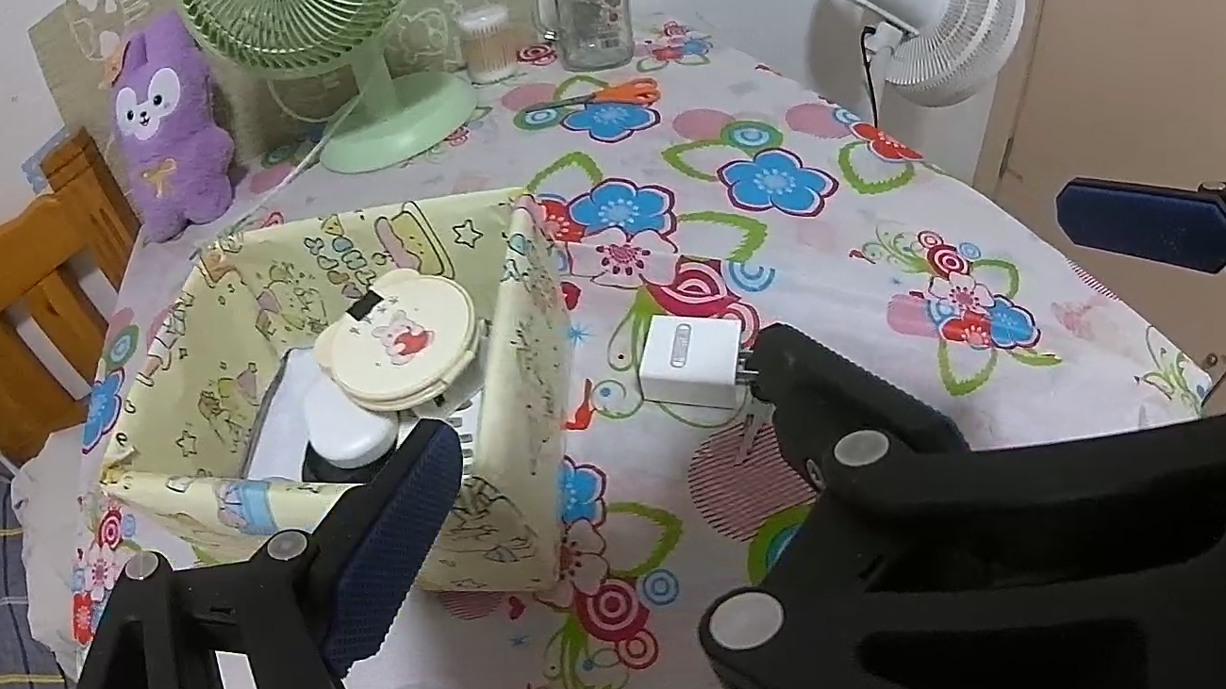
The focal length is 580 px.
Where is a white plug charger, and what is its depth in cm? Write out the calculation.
Location: (690, 362)
Edge pixels: (690, 407), (694, 318)
Apparent size = sqrt((694 - 690)^2 + (407 - 318)^2) = 89 px
True size ≈ 4.3 cm
Distance from the camera = focal length * true size / apparent size = 580 * 4.3 / 89 = 28.0 cm
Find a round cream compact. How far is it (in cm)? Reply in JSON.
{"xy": [399, 344], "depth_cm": 22.8}
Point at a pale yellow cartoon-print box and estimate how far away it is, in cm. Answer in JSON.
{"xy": [517, 362], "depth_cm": 19.1}
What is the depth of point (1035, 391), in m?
0.26
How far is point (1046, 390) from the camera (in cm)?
25.9
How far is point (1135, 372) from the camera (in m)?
0.26
